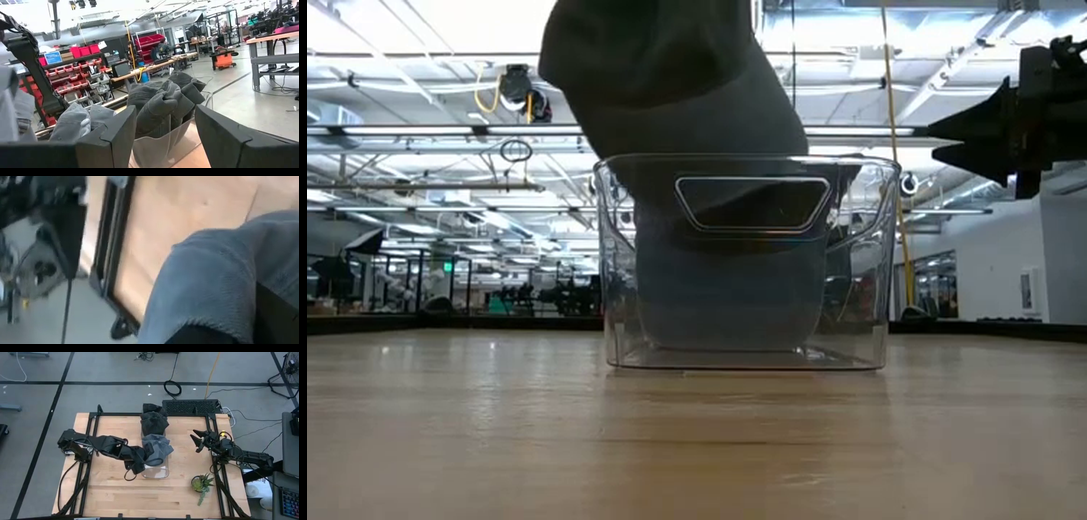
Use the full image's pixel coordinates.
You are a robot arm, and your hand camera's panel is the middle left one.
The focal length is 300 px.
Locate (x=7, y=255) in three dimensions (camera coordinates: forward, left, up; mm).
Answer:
(4544, 1949, 80)

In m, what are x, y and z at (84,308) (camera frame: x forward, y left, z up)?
(3.059, 0.608, -0.457)

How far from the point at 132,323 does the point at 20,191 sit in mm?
402

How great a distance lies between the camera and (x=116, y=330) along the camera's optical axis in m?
0.728

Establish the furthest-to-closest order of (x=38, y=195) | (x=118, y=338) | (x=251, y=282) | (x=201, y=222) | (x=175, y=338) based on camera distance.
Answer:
(x=118, y=338), (x=201, y=222), (x=38, y=195), (x=251, y=282), (x=175, y=338)

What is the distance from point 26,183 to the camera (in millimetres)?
392

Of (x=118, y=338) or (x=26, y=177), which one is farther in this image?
(x=118, y=338)

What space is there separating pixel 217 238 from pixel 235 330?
36 millimetres

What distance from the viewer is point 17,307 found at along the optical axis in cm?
475.5

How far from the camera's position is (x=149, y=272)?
2.071ft

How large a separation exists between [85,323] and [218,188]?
9.341ft

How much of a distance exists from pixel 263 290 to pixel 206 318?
0.026 metres

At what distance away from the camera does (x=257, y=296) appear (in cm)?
8.3

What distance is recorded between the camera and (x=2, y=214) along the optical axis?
39.0 cm

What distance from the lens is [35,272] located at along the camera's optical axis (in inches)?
103.54

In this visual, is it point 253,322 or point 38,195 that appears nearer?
point 253,322

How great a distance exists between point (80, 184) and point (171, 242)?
231mm

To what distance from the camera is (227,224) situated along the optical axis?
0.443 meters

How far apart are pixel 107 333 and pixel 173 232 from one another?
239.7cm

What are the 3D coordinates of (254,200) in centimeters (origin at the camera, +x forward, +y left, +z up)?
(39.5, -14.8, 8.5)

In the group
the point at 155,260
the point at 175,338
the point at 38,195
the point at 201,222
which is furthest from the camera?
the point at 155,260

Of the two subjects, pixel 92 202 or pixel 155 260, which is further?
pixel 92 202

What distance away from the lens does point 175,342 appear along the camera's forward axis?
6.3cm
